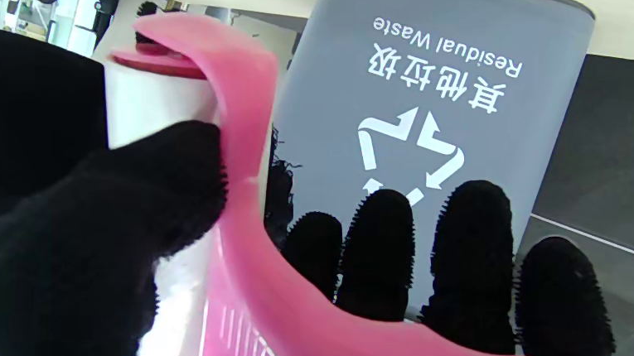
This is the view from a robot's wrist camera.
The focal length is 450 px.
Seen from the camera, point (383, 182) lies at a depth of 0.33 meters.
Seen from the camera, point (585, 214) lies at a depth of 0.43 meters.
Seen from the camera, point (603, 68) lies at a depth of 0.44 meters.
